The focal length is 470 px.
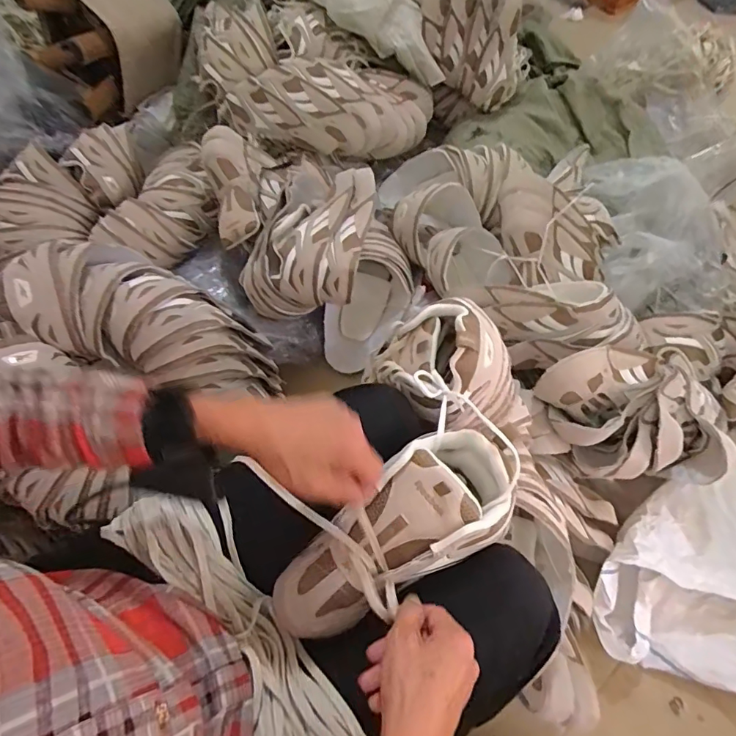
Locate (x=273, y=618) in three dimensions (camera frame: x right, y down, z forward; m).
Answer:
(-0.090, 0.240, 0.447)

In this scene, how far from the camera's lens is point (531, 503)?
1.861 ft

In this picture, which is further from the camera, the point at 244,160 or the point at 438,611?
the point at 244,160

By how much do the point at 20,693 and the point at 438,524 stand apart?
0.296 m

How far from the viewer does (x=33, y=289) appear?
2.126ft

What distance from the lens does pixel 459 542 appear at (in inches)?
15.99

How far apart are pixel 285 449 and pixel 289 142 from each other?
0.870 metres

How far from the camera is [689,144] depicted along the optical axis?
115.0 cm

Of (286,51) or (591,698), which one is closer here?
(591,698)

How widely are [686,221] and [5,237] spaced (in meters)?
1.387

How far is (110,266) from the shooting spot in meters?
0.708

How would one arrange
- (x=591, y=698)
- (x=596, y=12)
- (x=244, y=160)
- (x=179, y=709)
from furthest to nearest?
(x=596, y=12) → (x=244, y=160) → (x=591, y=698) → (x=179, y=709)

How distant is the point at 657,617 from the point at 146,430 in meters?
0.833

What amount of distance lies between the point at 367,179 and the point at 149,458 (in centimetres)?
64.6

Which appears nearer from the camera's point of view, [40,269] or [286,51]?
[40,269]

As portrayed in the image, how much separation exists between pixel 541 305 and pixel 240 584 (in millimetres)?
612

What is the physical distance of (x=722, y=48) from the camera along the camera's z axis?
1172 mm

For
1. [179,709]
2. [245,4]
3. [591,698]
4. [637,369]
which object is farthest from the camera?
[245,4]

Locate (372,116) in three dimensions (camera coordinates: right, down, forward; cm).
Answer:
(0.9, -58.5, 108.8)

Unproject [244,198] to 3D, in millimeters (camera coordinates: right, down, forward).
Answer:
(-239, -328, 902)

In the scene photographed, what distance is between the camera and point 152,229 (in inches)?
36.25

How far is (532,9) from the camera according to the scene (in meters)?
1.399

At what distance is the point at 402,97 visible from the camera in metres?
1.229
